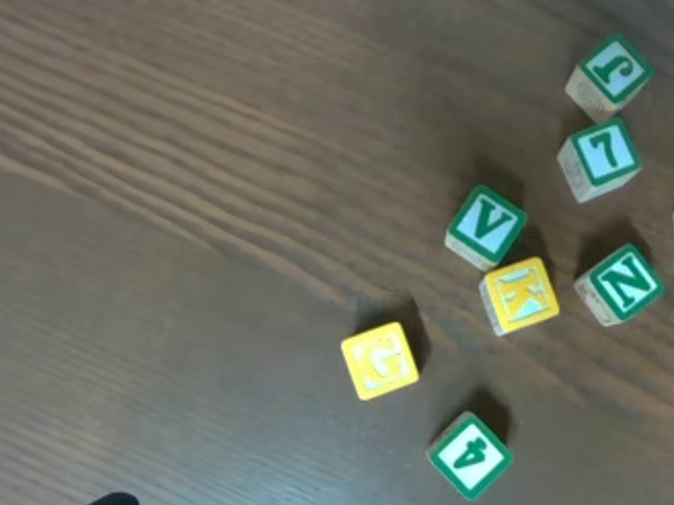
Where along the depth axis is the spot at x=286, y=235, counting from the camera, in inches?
14.4 in
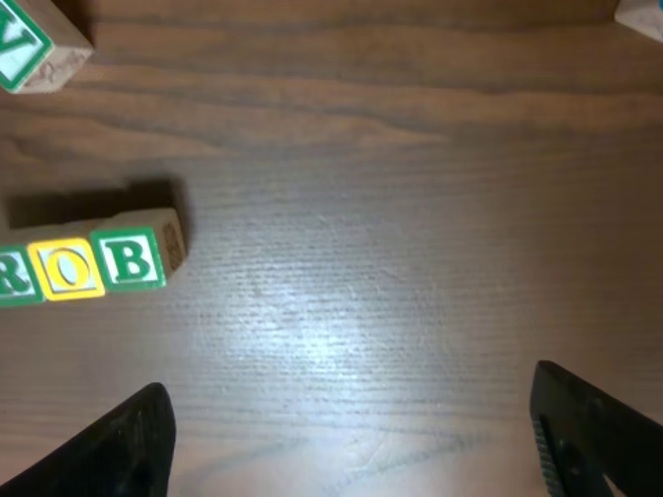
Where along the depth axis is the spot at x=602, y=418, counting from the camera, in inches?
2.7 in
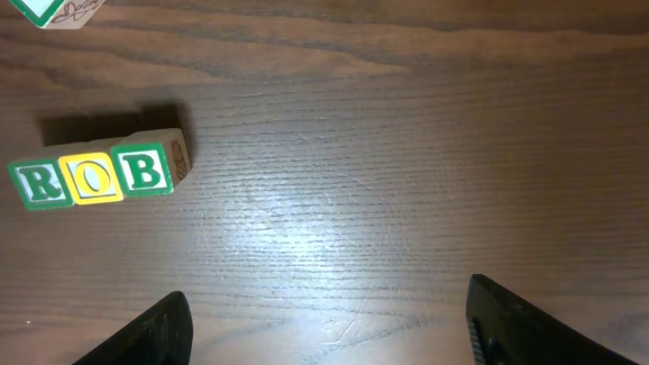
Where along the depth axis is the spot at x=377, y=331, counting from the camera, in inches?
11.0 in
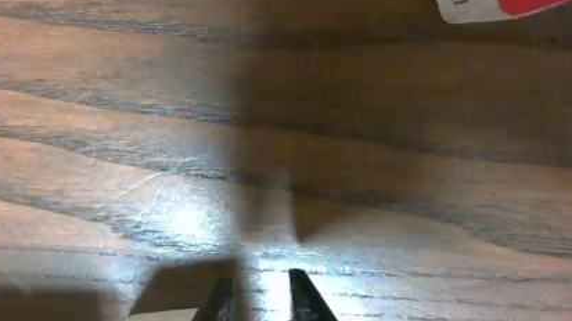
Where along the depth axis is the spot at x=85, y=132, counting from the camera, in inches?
4.2 in
